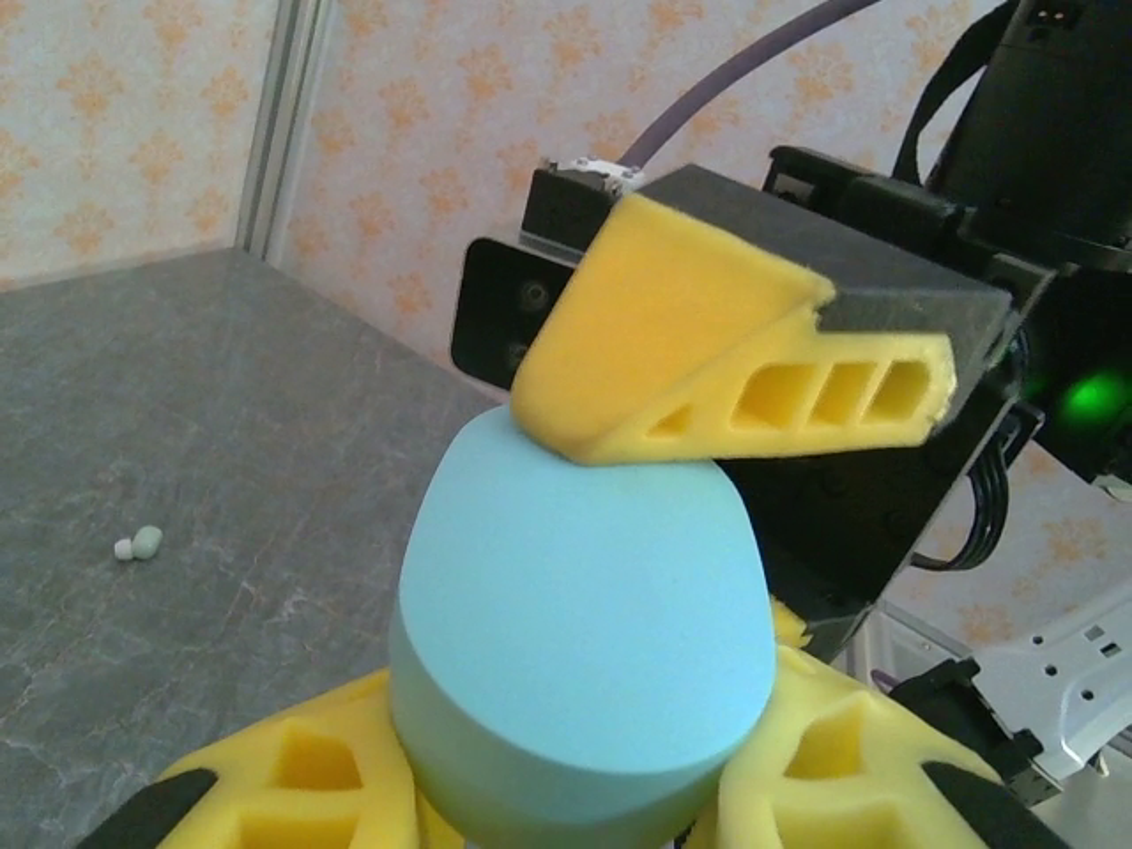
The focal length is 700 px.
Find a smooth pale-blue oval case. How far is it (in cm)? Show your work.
Pixel: (584, 635)
Endpoints: (398, 601), (766, 699)
Size in the image = √((766 − 398)² + (699 − 601)²) = 381 px
True size ≈ 3.7 cm
Depth = focal length × true size / size in the image = 700 × 3.7 / 381 = 6.8 cm
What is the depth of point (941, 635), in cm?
70.8
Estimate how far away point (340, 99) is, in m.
0.732
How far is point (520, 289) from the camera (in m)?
0.180
